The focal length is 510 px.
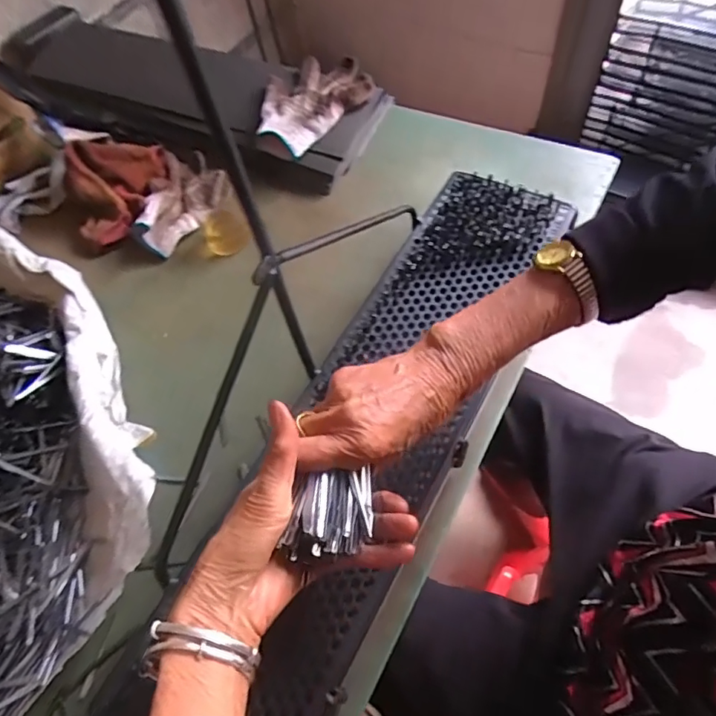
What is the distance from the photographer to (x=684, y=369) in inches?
44.83

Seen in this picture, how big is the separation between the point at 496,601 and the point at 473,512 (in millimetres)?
535

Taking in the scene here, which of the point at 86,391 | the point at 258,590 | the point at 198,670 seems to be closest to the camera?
the point at 198,670

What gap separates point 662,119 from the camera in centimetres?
131.6

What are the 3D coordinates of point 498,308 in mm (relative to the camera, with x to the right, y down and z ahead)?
(97, -34, 353)

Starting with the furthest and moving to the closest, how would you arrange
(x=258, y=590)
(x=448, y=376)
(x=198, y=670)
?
(x=448, y=376)
(x=258, y=590)
(x=198, y=670)

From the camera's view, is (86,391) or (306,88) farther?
(306,88)

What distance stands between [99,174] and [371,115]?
1.267 ft

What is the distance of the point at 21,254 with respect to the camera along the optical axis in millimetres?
614

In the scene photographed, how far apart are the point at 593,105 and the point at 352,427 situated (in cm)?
138.1

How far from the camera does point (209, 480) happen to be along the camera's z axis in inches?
20.22

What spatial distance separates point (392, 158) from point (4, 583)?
26.65 inches

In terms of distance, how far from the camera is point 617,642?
36.3cm

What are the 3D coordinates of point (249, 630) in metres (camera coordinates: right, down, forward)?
(-0.060, 0.151, 0.282)

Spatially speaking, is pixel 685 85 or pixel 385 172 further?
pixel 685 85

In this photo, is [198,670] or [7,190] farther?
[7,190]

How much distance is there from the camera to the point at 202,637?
0.264 meters

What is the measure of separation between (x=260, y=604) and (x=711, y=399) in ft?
3.940

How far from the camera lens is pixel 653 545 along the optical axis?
42.4cm

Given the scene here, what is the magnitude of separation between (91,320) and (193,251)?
0.150 metres

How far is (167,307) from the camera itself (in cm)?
63.0

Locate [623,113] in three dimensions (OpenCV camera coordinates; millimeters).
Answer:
(693, -639, 1335)

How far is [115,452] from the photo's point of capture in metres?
0.467
